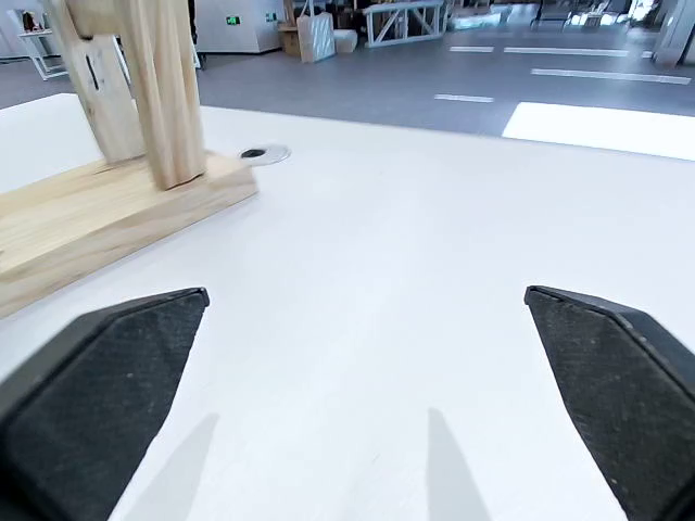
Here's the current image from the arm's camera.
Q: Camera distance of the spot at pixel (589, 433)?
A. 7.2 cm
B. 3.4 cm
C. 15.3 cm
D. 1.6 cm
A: A
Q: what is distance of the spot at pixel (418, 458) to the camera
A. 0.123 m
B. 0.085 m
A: A
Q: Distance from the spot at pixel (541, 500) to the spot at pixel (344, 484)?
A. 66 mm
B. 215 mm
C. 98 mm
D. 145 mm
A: A
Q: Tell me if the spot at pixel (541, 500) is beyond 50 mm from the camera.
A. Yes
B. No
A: A
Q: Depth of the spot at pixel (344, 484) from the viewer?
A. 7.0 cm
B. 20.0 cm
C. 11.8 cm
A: C
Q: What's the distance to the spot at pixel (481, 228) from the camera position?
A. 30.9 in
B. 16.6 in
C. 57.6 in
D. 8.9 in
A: D
